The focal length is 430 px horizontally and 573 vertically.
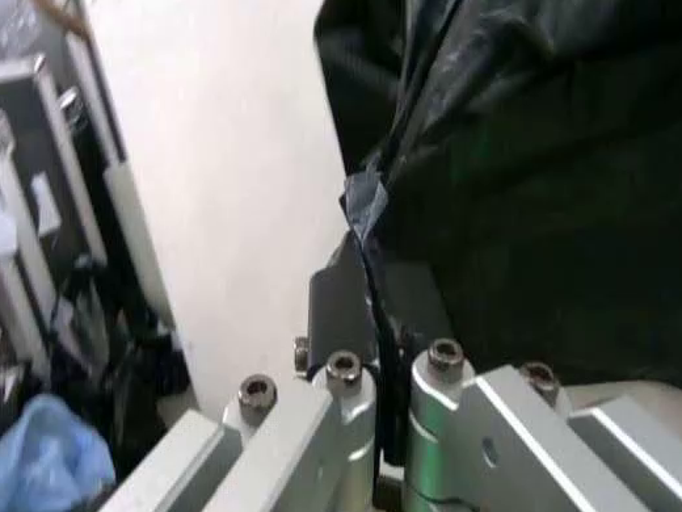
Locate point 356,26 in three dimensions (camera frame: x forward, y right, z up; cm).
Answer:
(35.0, 1.2, 14.1)

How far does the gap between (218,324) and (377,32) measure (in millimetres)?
425

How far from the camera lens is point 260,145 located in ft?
1.598

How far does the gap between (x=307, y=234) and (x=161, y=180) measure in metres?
0.227

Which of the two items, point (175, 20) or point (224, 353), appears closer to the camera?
point (175, 20)

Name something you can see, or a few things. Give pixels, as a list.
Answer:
- wrinkled film [533,130]

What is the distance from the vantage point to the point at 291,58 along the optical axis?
43.0 cm

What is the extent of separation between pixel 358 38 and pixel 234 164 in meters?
0.224

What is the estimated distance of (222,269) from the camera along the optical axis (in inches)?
23.35

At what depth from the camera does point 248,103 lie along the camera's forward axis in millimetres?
472

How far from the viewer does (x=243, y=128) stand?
48.8cm

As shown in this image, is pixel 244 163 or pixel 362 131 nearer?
pixel 362 131

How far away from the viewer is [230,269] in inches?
23.09

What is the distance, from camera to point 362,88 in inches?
14.11

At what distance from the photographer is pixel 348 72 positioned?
14.07 inches

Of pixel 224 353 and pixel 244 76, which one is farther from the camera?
pixel 224 353

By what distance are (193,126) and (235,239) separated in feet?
0.393

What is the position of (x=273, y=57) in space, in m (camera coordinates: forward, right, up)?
(0.439, -0.071, 0.155)
